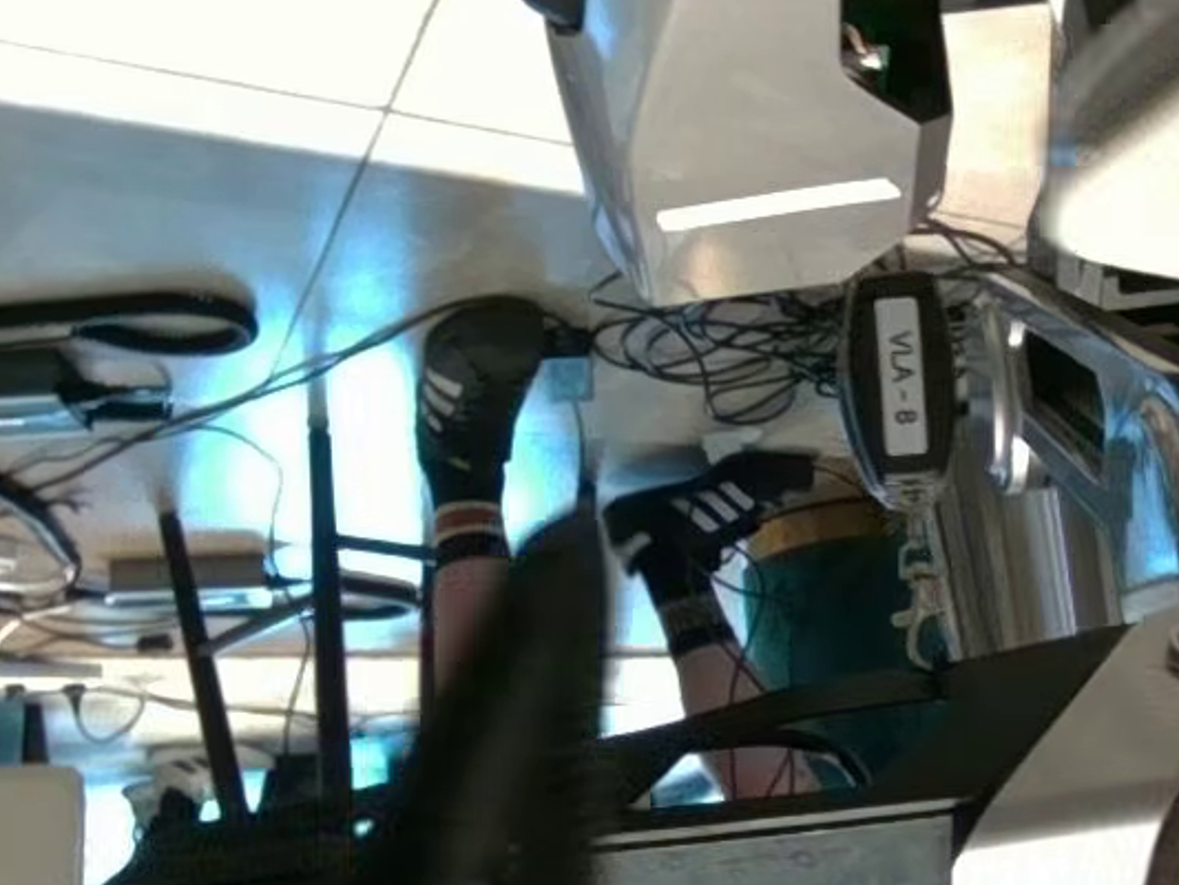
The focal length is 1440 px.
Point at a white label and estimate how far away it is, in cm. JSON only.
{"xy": [894, 313], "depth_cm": 36.1}
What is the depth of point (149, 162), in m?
1.024
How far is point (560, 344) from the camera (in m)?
1.307
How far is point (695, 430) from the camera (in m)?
1.559
